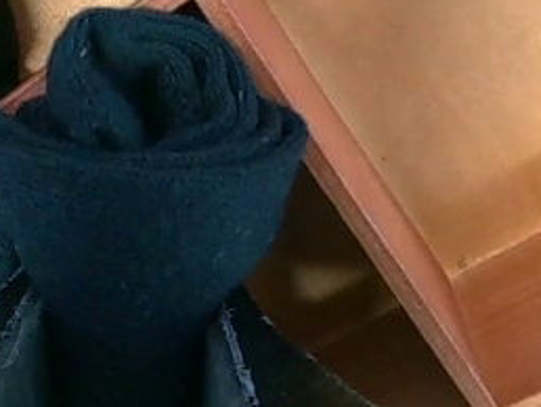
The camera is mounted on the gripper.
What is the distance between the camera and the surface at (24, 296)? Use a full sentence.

Looking through the camera, the surface at (24, 296) is about 0.12 m away.

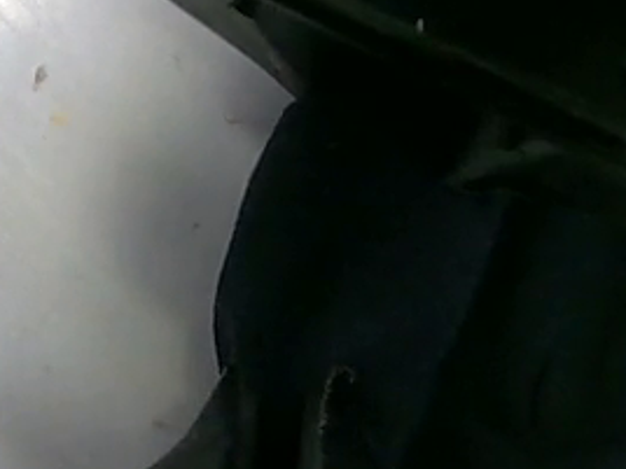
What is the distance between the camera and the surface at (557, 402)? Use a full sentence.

Looking through the camera, the surface at (557, 402) is about 0.17 m away.

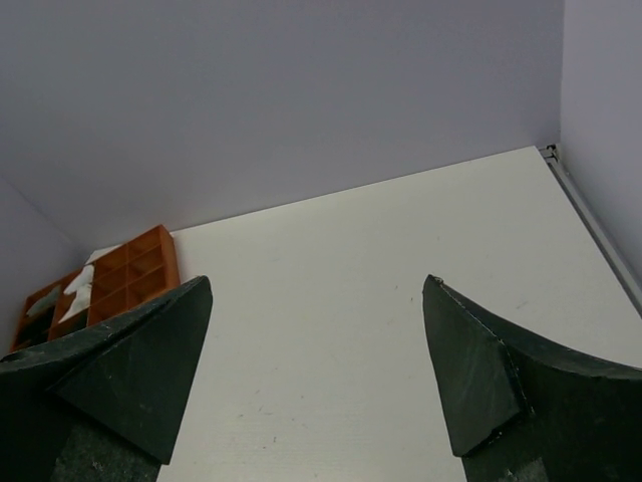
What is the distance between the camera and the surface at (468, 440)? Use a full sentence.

Looking through the camera, the surface at (468, 440) is about 0.10 m away.

